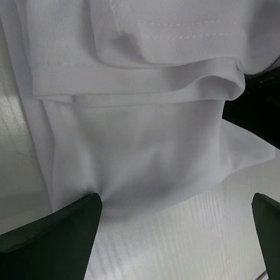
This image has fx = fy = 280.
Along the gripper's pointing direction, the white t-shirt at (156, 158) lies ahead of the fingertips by 2.7cm.
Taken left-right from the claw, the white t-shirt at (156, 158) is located 0.6cm left.
